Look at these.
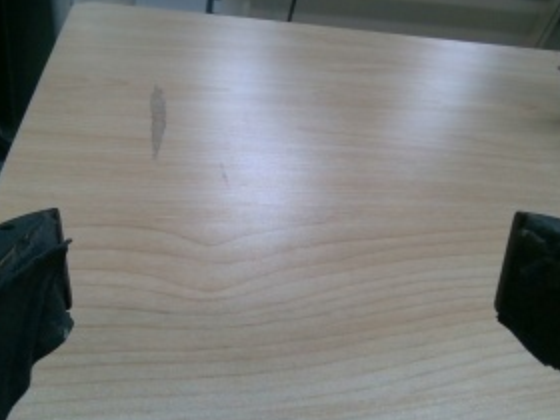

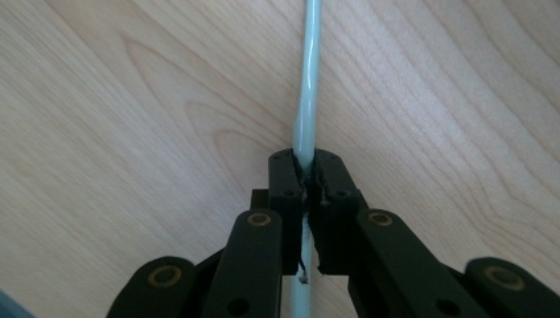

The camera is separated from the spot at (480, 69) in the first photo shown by 47.0 centimetres.
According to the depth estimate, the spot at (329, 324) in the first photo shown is 16.0 centimetres from the camera.
